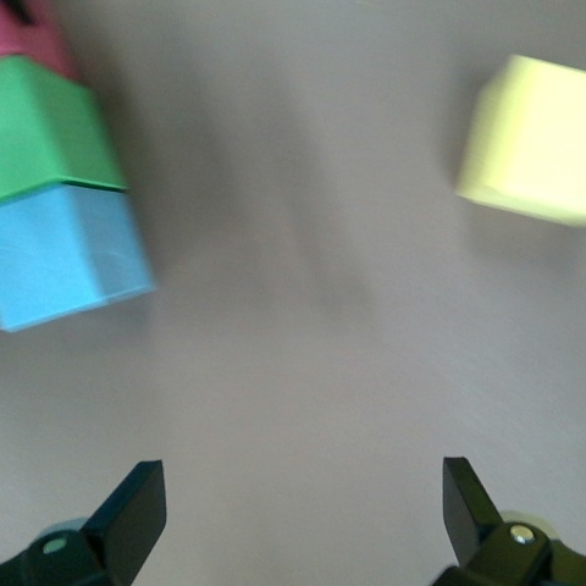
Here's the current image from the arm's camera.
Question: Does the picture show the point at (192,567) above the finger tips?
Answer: No.

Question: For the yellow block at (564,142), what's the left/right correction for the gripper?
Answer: It's 11.7 cm right.

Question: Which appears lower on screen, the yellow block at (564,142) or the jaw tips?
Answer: The jaw tips are lower in the shot.

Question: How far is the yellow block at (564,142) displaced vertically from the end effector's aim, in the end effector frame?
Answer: Jog 12.3 cm up.

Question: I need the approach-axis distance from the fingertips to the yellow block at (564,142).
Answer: Roughly 6.5 cm ahead of the tips.

